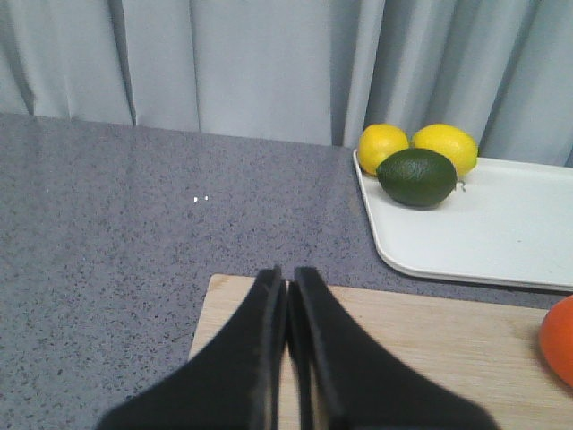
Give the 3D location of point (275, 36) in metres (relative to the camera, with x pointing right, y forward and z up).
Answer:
(-0.015, 0.567, 0.204)

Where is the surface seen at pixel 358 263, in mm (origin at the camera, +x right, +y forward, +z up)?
(67, 412, -64)

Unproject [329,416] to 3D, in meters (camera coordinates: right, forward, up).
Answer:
(0.006, 0.061, -0.031)

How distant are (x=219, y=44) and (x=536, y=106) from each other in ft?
1.48

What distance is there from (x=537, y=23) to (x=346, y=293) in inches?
19.64

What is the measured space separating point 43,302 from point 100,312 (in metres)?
0.04

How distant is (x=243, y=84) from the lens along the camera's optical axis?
602 millimetres

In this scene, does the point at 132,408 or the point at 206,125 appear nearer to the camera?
the point at 132,408

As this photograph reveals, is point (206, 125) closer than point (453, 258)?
No

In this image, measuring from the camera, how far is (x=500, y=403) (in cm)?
28.1

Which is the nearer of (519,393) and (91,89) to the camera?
(519,393)

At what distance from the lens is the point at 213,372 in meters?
0.07

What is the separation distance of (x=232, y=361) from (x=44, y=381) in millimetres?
261

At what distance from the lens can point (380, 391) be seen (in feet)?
0.21

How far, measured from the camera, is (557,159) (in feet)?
2.16

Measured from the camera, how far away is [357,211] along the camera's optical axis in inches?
19.40

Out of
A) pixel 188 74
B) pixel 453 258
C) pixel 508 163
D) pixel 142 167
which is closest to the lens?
pixel 453 258

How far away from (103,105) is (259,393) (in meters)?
0.62

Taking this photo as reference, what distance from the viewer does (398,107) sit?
2.084ft

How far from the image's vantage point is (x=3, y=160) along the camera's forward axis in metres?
0.50

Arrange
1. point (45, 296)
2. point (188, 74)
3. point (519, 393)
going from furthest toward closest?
point (188, 74)
point (45, 296)
point (519, 393)

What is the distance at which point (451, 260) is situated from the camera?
429mm

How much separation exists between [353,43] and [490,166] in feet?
0.85
